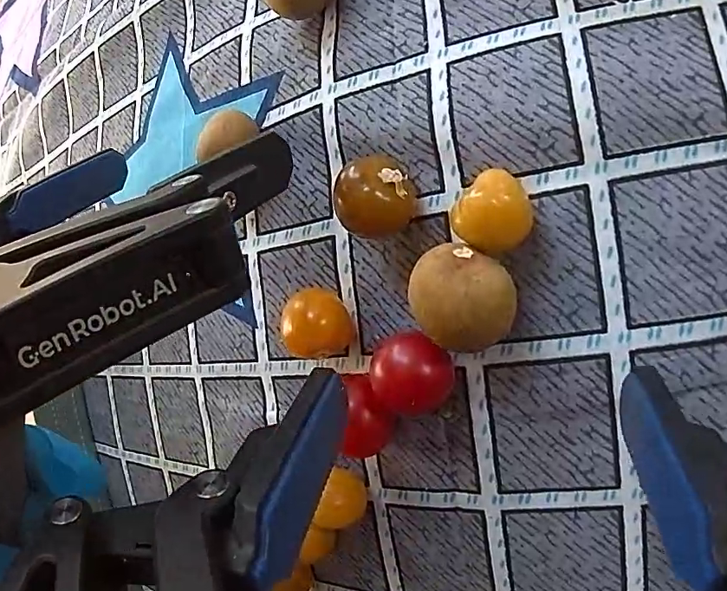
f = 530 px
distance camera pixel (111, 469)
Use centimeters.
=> 26.3
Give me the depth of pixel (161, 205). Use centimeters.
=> 11.1
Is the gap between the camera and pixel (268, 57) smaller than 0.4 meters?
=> yes
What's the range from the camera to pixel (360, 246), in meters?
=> 0.163
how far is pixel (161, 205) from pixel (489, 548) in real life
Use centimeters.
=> 12.8
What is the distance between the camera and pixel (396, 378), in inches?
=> 5.4
